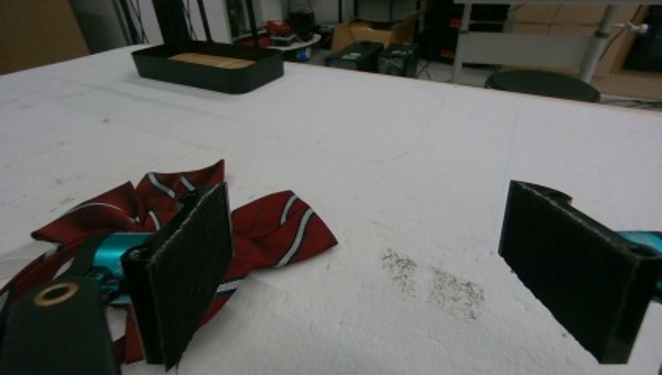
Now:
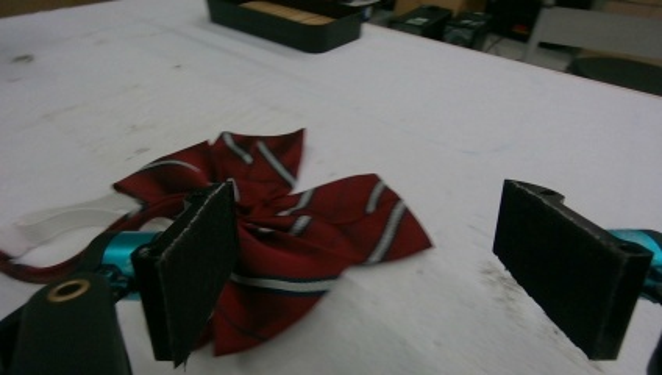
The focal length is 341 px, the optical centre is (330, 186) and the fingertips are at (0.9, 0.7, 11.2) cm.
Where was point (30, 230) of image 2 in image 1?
out of view
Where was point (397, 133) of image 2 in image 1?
[312, 153]
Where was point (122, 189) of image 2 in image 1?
[41, 236]
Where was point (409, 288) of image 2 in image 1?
[318, 281]
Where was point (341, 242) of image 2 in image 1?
[253, 251]
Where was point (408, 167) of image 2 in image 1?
[320, 181]
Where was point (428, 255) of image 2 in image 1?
[335, 251]
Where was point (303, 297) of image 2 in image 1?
[219, 297]
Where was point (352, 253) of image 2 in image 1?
[263, 259]
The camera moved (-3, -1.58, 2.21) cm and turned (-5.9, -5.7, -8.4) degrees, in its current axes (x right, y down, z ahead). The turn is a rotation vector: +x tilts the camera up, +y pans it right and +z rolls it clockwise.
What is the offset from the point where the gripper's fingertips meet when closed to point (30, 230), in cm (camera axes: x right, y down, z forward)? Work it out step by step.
In image 1: out of view, so can't triangulate
Estimated depth: about 15.9 cm
Right of the camera: about -14.2 cm
Down from the camera: about 2.1 cm
Offset = (right, down, depth) - fingertips = (-14.2, 2.1, 15.9) - (0.9, 0.7, 11.2) = (-15.1, 1.4, 4.7) cm
Between the fingers? no
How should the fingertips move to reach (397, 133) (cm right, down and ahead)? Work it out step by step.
In image 1: (312, 153)
Lens distortion: small
Without the rotation = (312, 153) rotated by (5.9, 5.7, 8.4) degrees = (354, 117)
Disparity in x = 354 - 397 = -43 px
Pixels from centre = 354 - 330 = 24 px
Depth = (focal length * move right - pixels from centre * move ahead) / disparity = (341 * (-3) - 24 * 2.21) / (-43) = (-1023 - 53.04) / (-43) = -1076.04 / (-43) = 25.0 cm
Right of the camera = (x - centre x) * depth / focal length = (397 - 330) * 25.0 / 341 = 4.9 cm
Down from the camera = (y - centre y) * depth / focal length = (133 - 186) * 25.0 / 341 = -3.9 cm
Offset = (right, down, depth) - fingertips = (4.9, -3.9, 25.0) - (0.9, 0.7, 11.2) = (4.0, -4.6, 13.8) cm
Between the fingers? no
